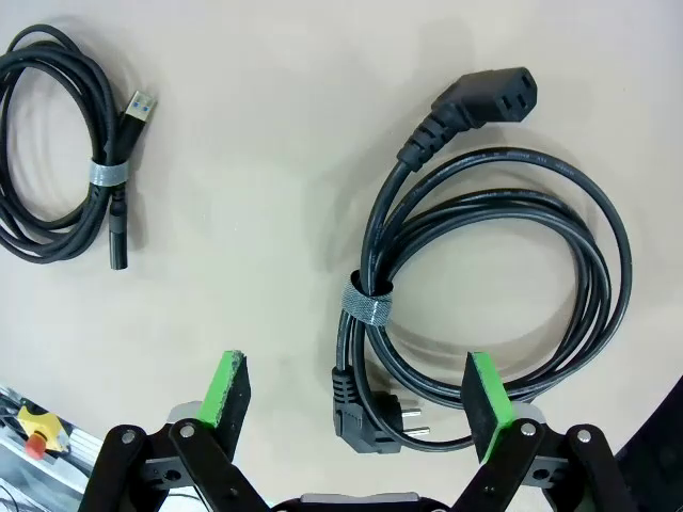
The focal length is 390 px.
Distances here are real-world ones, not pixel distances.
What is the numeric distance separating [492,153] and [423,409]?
0.538 feet

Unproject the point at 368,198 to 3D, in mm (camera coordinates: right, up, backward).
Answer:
(12, 31, -178)

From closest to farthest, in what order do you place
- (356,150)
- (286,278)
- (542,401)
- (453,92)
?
(453,92)
(356,150)
(286,278)
(542,401)

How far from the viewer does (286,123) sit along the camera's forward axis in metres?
0.17

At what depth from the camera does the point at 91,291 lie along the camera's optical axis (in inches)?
8.44

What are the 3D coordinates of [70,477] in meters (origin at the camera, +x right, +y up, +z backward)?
(-0.557, -0.436, -0.556)

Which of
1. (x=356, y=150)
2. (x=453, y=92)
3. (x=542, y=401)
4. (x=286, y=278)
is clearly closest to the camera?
(x=453, y=92)

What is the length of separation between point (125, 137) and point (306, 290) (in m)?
0.12

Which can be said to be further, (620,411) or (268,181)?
(620,411)

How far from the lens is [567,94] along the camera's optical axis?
147 millimetres

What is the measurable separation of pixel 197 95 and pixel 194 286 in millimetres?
103

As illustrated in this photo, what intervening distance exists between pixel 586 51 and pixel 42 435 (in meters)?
0.81

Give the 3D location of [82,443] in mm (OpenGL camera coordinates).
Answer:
(-499, -342, -559)

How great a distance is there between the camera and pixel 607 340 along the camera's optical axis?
17.4 centimetres

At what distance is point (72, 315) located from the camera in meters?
0.23

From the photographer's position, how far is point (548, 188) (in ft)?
0.55

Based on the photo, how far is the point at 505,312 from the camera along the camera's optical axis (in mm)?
199

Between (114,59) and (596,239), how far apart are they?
0.27m

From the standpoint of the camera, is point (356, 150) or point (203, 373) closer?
point (356, 150)

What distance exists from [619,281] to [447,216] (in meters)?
0.12

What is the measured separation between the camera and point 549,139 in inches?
6.19

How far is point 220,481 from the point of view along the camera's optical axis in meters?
0.08

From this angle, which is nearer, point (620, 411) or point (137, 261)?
point (137, 261)
